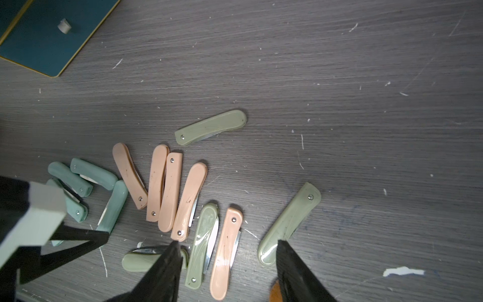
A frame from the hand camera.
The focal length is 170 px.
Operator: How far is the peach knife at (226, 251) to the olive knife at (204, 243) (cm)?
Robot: 3.1 centimetres
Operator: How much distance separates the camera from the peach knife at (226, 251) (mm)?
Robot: 203 millimetres
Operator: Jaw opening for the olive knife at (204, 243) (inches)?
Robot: 1.1 inches
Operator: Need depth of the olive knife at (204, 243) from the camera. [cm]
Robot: 21.4 centimetres
